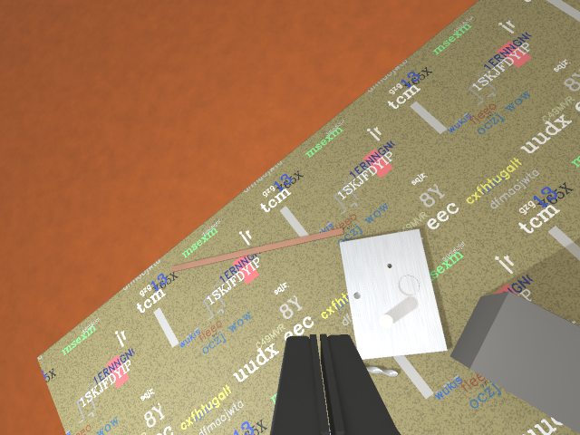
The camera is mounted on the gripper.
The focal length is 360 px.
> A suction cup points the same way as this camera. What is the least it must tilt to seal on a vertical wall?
69 degrees
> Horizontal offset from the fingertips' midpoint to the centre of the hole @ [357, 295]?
33 millimetres
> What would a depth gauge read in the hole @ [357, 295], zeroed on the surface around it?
8 millimetres
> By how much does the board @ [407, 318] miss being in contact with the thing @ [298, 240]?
11 millimetres
